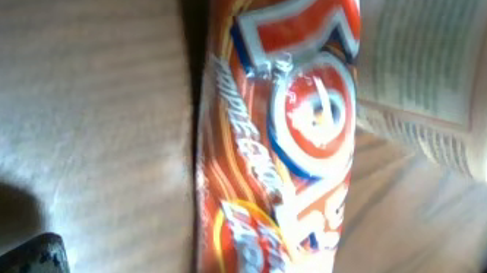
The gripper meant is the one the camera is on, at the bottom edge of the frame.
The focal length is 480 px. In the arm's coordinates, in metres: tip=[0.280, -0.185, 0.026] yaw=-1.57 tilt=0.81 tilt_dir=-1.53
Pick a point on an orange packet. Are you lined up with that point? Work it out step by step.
Orange packet: pixel (277, 129)
Where the gripper would land if lowered straight down: (160, 179)
Offset right in the image ≈ 0.012 m
Offset up in the image ≈ 0.020 m
Image right, in the arm's axes = (cos(yaw), sin(yaw)) = (cos(-1.57), sin(-1.57)) = (0.001, -1.000)
Image up, in the arm's axes = (-sin(yaw), cos(yaw)) = (1.000, 0.001)
Move = offset right × image right + offset up × image up = 0.012 × (0.001, -1.000) + 0.020 × (1.000, 0.001) = (0.020, -0.012) m
New position = tip + move = (0.280, -0.185) + (0.020, -0.012) = (0.300, -0.197) m
Distance to move = √(0.020² + (-0.012)²) = 0.023 m
Lined up (within 0.02 m)? 0.023 ≥ 0.02, so no
